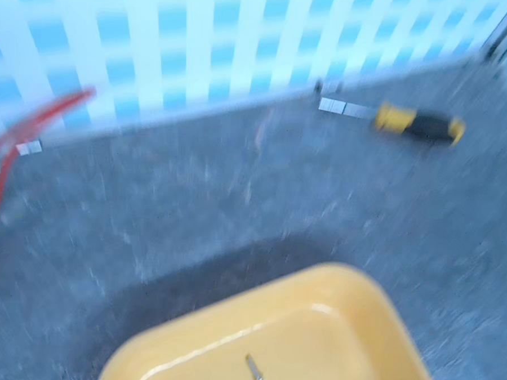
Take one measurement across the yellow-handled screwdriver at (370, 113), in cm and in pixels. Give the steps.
Physical size ~ 18.2 cm
Edges: (320, 103), (464, 133)
Apparent size = sqrt((464 - 320)**2 + (133 - 103)**2) = 147 px
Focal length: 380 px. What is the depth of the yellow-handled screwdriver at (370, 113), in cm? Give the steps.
Distance = focal length * physical size / apparent size = 380 * 18.2 / 147 = 47.0 cm
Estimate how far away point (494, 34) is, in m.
0.62
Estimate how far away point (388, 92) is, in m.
0.53
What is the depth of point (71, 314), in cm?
34.2
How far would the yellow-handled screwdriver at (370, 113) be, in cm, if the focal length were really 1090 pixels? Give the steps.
Distance = focal length * physical size / apparent size = 1090 * 18.2 / 147 = 135.0 cm
